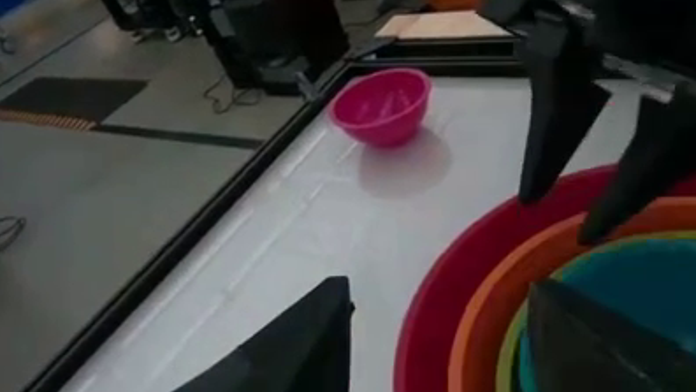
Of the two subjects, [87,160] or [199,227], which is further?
[87,160]

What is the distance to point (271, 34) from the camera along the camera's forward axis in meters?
2.66

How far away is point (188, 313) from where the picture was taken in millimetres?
551

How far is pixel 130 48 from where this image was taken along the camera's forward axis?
416.9cm

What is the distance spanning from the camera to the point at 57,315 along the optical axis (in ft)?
6.88

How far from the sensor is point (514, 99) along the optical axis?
0.62 metres

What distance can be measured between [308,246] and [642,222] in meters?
0.33

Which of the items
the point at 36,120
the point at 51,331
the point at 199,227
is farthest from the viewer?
the point at 36,120

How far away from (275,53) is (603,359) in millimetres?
2777

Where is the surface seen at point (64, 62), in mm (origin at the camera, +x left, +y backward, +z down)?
(2095, -4417, -989)

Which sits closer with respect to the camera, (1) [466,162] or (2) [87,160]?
(1) [466,162]

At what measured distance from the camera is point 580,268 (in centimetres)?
30.9

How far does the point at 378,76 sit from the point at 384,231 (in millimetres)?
215

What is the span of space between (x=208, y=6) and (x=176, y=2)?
1087 millimetres

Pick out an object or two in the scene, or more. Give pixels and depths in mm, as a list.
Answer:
- orange bowl [500,283]: 317 mm
- small pink bowl [380,104]: 664 mm

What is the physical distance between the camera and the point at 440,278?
319mm

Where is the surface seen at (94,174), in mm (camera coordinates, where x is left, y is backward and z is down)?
(1214, -2845, -100)

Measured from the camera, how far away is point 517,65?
2.135 ft
